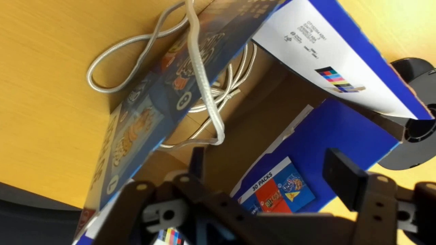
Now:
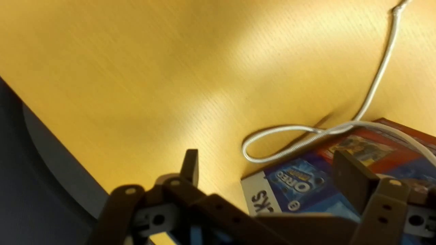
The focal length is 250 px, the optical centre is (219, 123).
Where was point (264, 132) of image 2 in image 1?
[99, 57]
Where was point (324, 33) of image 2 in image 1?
out of view
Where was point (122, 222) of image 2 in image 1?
on the gripper
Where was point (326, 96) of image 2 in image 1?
out of view
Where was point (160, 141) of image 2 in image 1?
[0, 108]
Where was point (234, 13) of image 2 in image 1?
out of view
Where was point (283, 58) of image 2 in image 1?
out of view
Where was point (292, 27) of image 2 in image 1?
out of view
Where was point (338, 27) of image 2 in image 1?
out of view
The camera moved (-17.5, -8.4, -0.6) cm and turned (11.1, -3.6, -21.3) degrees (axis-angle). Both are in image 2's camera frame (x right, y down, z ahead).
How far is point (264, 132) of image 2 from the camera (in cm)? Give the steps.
Same point in image 1: (99, 57)
Lens distortion: small
With the camera's turn undone = (99, 57) rotated by (-11.1, 3.6, 21.3) degrees = (143, 74)
Parallax in x = 143 - 264 = -121 px
Pixels from centre = 143 - 219 = -76 px
Depth = (focal length · move right - pixels from centre · move ahead) / parallax = (250 · (-17.5) - (-76) · (-0.6)) / (-121) = (-4375 - 45.6) / (-121) = -4420.6 / (-121) = 36.5 cm
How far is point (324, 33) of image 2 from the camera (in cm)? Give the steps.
Same point in image 1: out of view, so can't triangulate
Depth by eye ≈ 33.0 cm
